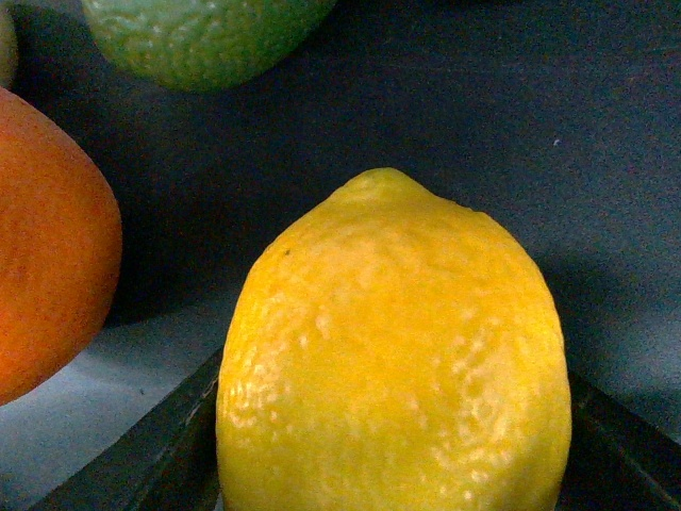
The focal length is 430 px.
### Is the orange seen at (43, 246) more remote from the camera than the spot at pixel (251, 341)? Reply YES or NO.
YES

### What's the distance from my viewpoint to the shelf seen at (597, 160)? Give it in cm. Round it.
It's about 11 centimeters away.

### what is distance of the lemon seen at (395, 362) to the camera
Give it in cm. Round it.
The depth is 6 centimeters.

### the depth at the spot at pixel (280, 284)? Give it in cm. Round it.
It's 7 centimeters away.

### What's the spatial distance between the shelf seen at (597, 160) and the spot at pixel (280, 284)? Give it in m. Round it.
Estimated: 0.09 meters.

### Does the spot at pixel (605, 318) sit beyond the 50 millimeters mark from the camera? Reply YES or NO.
YES

